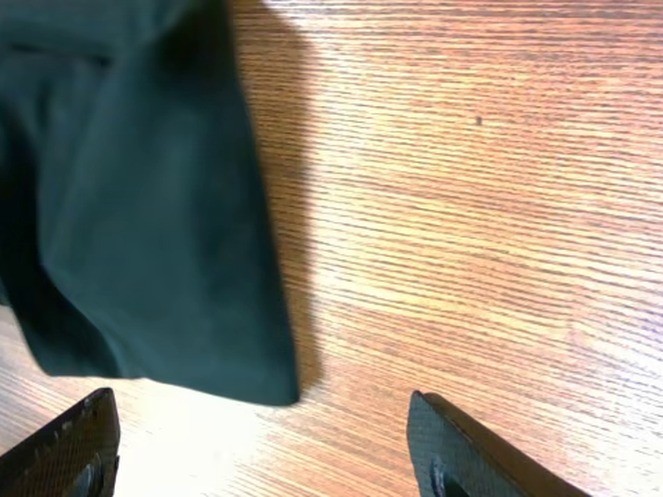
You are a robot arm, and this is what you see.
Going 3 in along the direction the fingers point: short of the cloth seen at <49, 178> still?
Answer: Yes
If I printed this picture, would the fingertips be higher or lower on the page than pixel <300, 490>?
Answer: Higher
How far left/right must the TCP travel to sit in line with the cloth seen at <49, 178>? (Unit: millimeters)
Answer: 119 mm left
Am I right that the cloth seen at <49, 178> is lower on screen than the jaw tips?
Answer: No
